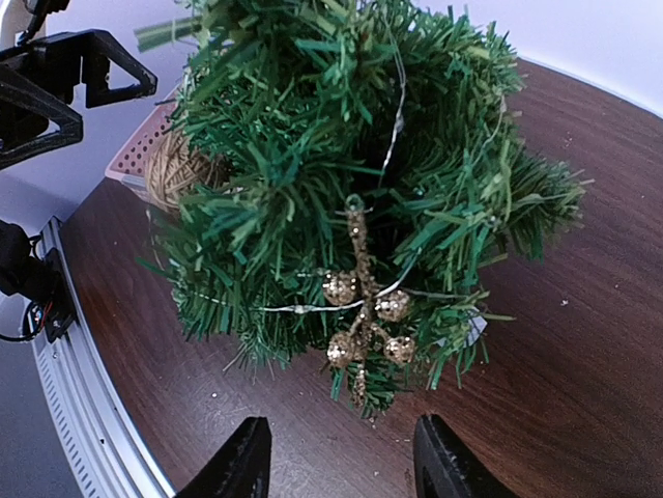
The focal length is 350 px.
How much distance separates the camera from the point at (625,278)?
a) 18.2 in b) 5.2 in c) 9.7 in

c

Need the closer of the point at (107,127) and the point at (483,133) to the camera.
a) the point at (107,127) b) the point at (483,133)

b

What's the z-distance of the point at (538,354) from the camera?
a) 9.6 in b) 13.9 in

a

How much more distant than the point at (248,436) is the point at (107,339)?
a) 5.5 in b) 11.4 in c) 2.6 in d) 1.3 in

b

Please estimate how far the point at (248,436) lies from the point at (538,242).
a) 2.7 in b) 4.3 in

b

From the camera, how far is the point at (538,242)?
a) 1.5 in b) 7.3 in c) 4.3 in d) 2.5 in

c

